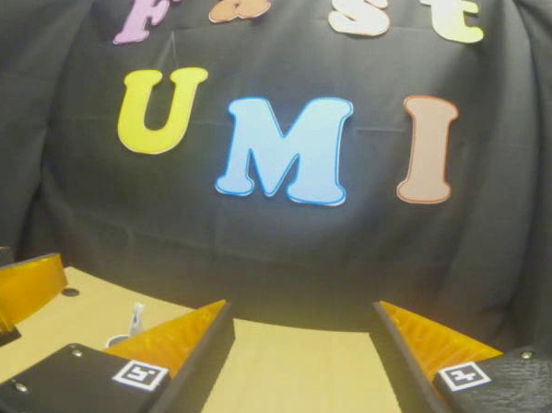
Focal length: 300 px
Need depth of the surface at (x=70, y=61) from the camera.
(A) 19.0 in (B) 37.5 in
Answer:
(B)
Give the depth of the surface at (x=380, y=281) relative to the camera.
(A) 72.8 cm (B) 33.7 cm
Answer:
(A)
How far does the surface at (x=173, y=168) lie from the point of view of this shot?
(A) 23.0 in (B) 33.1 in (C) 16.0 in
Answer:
(B)
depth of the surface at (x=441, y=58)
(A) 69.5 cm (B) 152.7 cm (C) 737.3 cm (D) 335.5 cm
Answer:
(A)
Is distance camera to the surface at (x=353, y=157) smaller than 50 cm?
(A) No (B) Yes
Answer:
(A)
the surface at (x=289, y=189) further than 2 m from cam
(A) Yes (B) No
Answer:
(B)
